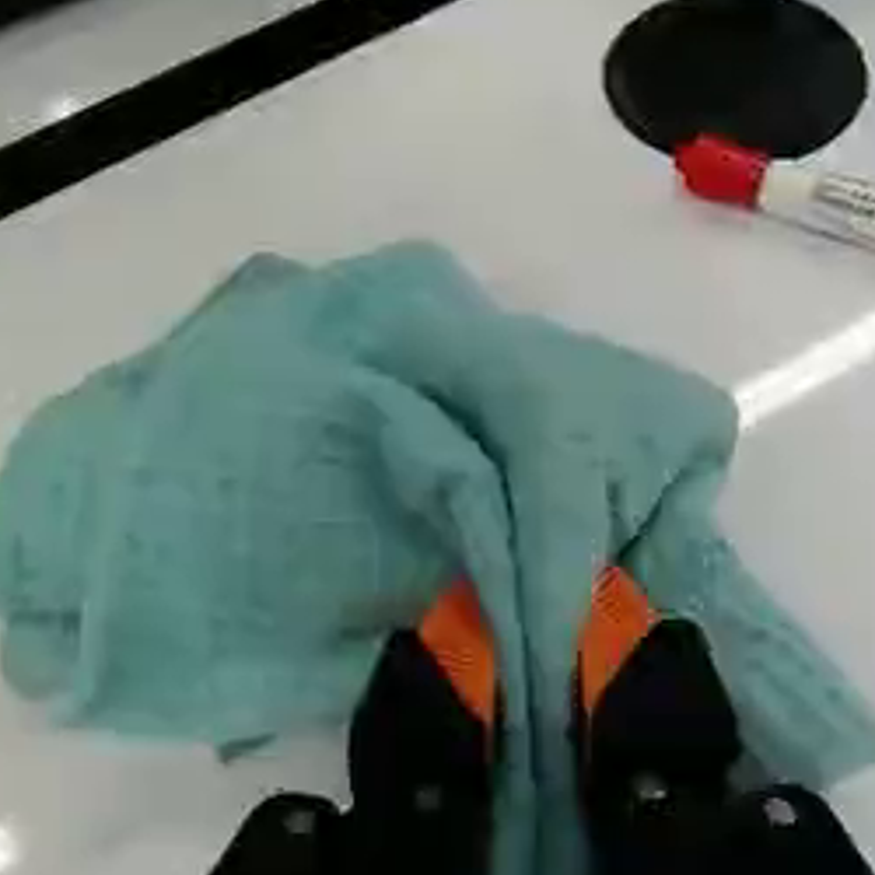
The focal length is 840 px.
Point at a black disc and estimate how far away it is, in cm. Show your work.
Pixel: (754, 68)
Endpoints: (606, 66), (865, 75)
Apparent size = sqrt((865 - 606)**2 + (75 - 66)**2) = 259 px
Real size ~ 8.9 cm
Depth = focal length * real size / apparent size = 840 * 8.9 / 259 = 28.9 cm
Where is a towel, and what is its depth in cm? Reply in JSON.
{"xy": [362, 470], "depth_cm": 18.1}
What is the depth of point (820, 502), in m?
0.22
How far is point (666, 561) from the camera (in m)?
0.18
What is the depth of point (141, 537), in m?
0.19
